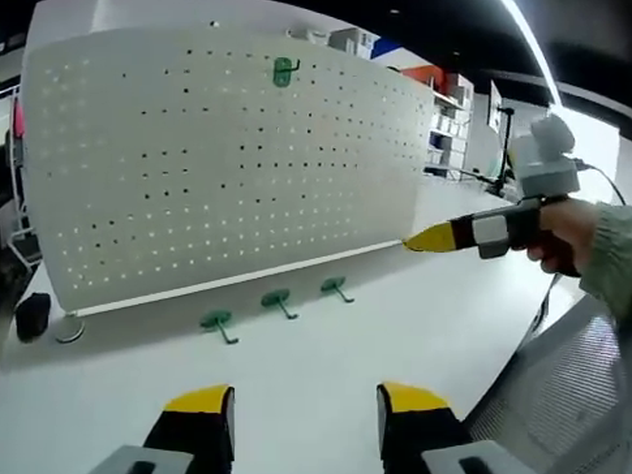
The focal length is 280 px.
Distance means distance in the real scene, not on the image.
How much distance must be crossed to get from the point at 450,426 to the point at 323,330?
27.8 centimetres

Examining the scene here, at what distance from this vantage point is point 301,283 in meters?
0.43

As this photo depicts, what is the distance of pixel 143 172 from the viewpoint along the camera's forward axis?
0.921ft

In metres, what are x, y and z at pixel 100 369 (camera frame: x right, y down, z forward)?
(-0.242, 0.144, 0.213)

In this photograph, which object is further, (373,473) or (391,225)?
(391,225)

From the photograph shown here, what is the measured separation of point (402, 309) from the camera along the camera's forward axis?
39.4cm

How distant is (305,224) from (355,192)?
4.44 inches

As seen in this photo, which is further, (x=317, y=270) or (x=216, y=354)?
(x=317, y=270)

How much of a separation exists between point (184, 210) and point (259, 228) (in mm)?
119

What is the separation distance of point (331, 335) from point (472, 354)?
0.20 metres

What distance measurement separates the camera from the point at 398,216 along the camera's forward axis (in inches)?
23.41

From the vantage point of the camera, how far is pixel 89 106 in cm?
20.7

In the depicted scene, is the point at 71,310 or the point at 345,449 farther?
the point at 71,310

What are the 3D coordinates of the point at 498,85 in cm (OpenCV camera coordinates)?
(352.0, -299.2, 384.9)

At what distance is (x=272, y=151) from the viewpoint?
1.221 feet

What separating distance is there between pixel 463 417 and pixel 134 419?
0.33 meters

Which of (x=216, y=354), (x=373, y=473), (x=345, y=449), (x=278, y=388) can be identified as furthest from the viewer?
(x=216, y=354)

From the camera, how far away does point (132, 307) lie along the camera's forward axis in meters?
0.32

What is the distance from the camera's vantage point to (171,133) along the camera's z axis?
0.28m

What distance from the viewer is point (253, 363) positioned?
0.894 ft

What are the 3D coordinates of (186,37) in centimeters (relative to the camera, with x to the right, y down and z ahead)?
(-15.0, -24.6, 24.1)

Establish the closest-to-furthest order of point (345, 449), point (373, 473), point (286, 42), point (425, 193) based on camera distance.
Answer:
point (373, 473), point (345, 449), point (286, 42), point (425, 193)

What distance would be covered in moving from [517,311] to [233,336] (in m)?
0.49
